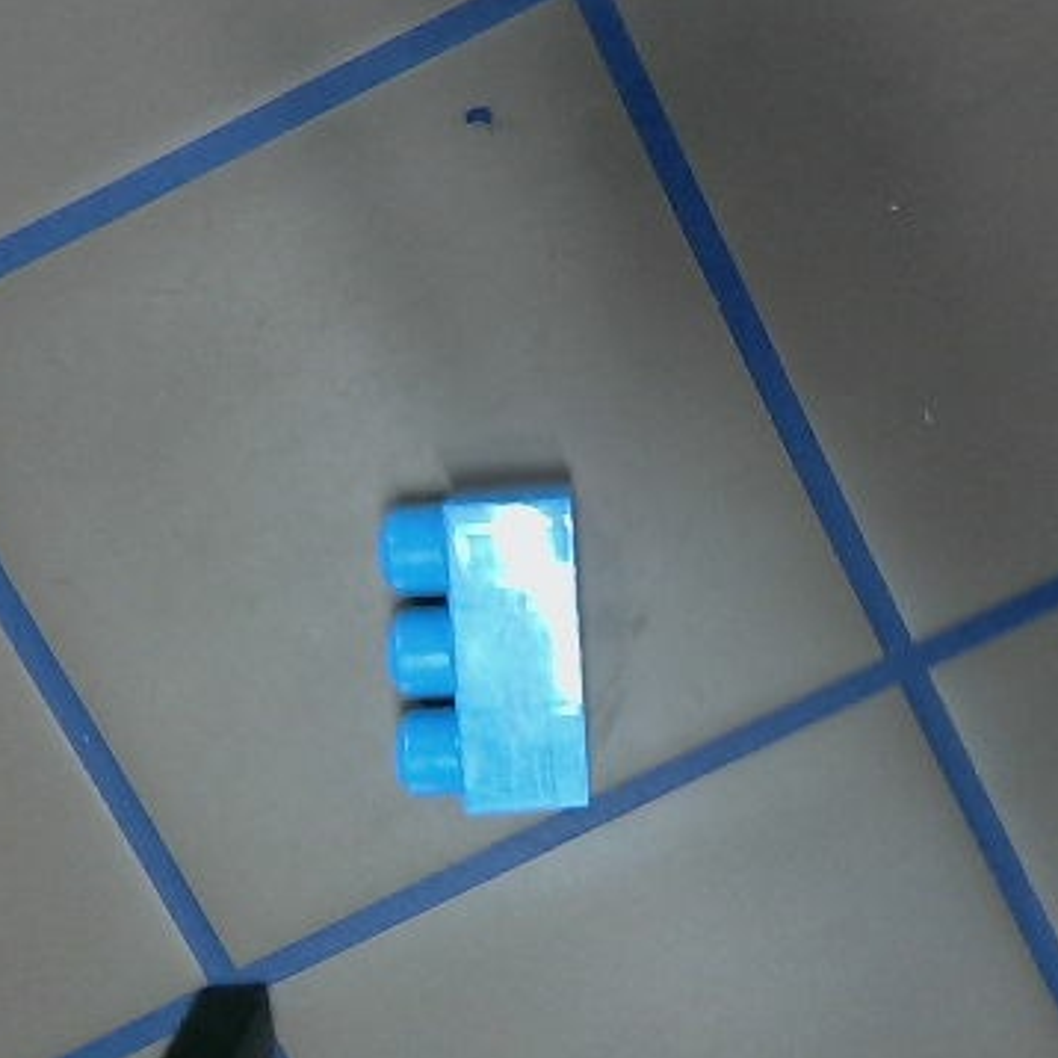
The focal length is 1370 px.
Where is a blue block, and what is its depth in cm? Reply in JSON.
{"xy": [489, 648], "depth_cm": 37.9}
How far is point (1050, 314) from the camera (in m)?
0.40
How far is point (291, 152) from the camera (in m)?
0.39
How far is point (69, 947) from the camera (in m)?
0.41
